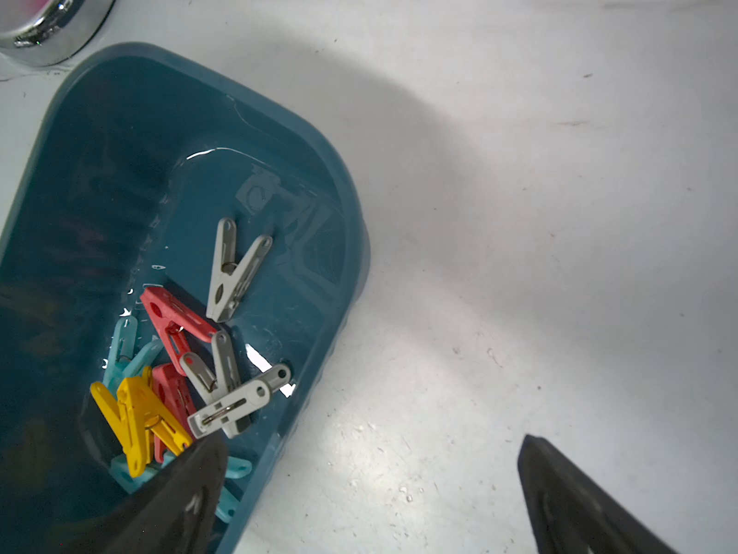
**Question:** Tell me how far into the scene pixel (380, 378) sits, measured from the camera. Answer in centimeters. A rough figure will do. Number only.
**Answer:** 17

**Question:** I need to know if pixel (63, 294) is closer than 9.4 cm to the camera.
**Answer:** No

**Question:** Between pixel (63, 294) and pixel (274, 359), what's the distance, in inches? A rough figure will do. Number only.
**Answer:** 5

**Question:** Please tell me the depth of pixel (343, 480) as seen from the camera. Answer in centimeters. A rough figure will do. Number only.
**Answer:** 18

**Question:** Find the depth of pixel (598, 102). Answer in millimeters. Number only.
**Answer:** 148

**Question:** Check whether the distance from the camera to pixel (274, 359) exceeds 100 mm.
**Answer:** Yes

